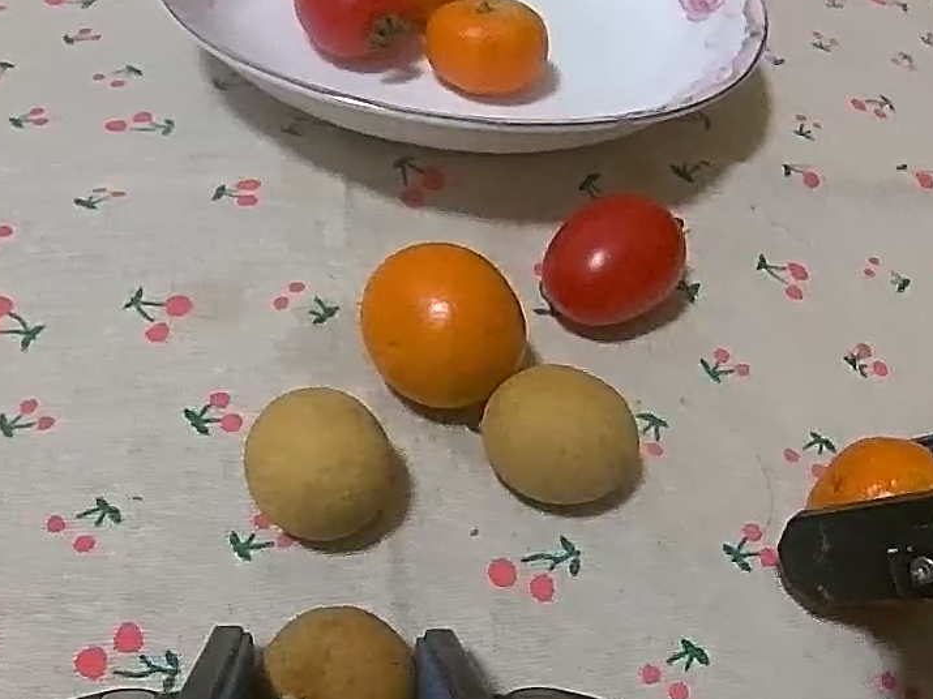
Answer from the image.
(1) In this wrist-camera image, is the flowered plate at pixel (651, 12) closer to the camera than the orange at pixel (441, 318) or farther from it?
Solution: farther
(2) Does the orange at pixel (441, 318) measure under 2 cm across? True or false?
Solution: False
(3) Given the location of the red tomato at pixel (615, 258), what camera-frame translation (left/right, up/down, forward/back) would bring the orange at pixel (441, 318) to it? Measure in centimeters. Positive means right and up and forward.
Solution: [4.2, 1.6, 1.9]
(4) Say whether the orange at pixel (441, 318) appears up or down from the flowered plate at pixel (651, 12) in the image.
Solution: down
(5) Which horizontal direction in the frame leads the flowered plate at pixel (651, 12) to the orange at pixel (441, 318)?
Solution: left
